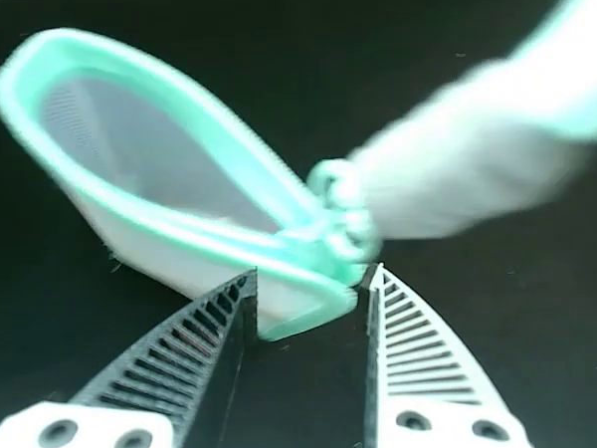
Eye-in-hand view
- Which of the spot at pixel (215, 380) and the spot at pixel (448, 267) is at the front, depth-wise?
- The spot at pixel (215, 380).
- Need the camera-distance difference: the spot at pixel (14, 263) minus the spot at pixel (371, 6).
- Around -10.9 cm.
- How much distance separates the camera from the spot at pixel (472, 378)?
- Around 8.8 cm.
